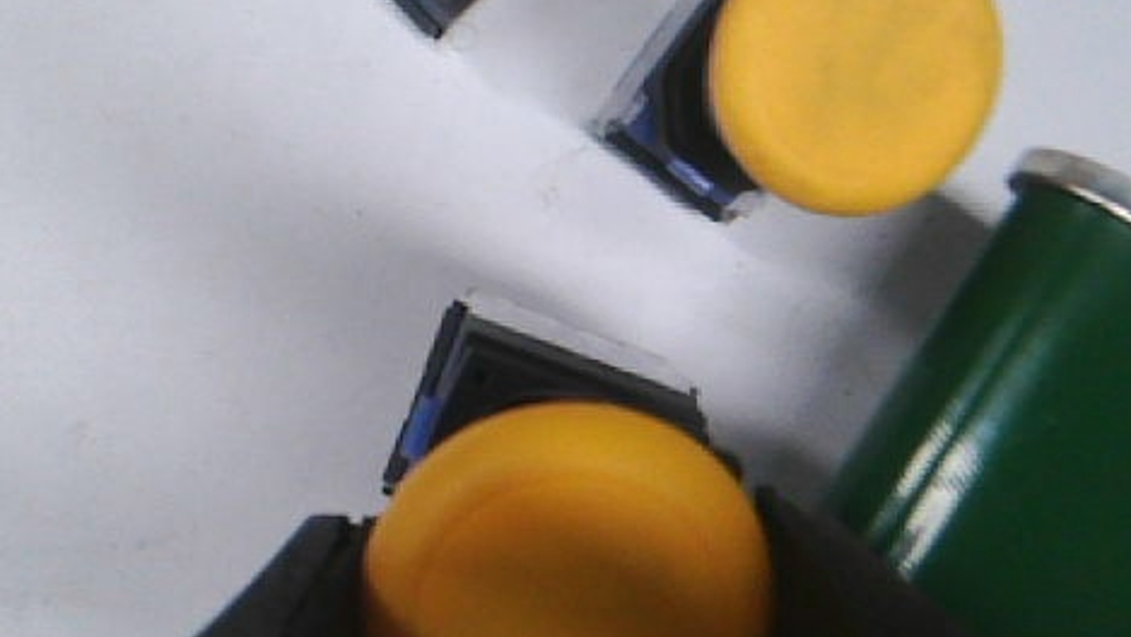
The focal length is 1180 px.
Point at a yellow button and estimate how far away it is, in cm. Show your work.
Location: (567, 604)
Opposite edges: (365, 605), (770, 605)
Span in the image = 770 − 365 = 405 px
Real span ≈ 3.9 cm
Distance = focal length × real span / span in the image = 1180 × 3.9 / 405 = 11.4 cm
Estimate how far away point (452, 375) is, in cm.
15.1
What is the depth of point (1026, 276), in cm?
16.8
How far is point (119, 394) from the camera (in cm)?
21.4
